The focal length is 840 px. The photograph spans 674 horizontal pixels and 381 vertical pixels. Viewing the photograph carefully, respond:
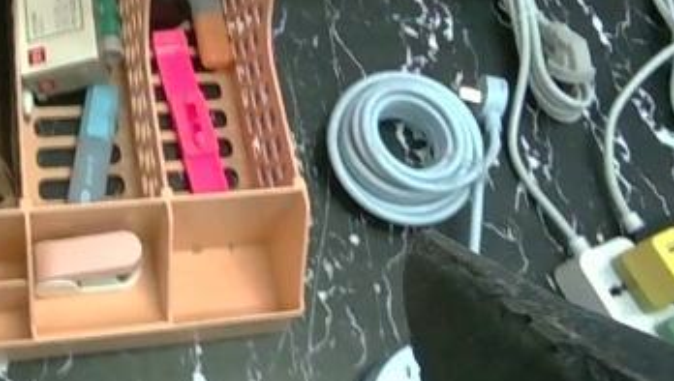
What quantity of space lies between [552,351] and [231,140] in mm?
509

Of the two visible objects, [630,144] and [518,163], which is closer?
[518,163]

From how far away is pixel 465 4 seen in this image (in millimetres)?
728

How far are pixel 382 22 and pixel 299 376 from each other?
299mm

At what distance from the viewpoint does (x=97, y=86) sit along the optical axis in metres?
0.56

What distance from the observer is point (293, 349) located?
21.85 inches

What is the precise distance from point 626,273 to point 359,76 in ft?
0.75

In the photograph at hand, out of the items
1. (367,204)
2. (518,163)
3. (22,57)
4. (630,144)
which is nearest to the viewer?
(22,57)

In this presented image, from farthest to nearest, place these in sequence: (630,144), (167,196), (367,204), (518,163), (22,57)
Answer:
(630,144) > (518,163) > (367,204) > (22,57) > (167,196)

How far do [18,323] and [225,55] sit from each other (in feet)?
0.80

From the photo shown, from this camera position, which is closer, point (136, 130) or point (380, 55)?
point (136, 130)

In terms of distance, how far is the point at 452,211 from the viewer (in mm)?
612

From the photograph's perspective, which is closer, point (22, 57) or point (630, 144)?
point (22, 57)

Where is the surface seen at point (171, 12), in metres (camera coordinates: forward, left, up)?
(0.614, 0.124, 0.134)

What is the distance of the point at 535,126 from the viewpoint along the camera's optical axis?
69.5 cm

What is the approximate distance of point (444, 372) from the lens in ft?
0.44

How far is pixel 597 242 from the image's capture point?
66.5cm

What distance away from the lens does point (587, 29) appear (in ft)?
2.49

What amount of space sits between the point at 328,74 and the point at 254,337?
0.22 meters

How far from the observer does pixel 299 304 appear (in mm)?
528

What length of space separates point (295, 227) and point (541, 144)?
0.834 ft

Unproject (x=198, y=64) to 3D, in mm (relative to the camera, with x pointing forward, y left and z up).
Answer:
(616, 103, 94)

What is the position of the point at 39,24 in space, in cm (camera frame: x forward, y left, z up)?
(54.2, 20.2, 11.4)
